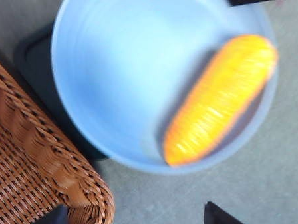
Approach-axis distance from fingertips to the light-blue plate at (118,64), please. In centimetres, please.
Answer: Approximately 21 centimetres
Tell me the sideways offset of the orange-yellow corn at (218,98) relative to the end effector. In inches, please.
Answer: Right by 3 inches
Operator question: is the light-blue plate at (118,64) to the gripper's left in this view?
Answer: Yes
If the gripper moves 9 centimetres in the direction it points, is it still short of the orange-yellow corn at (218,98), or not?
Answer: Yes
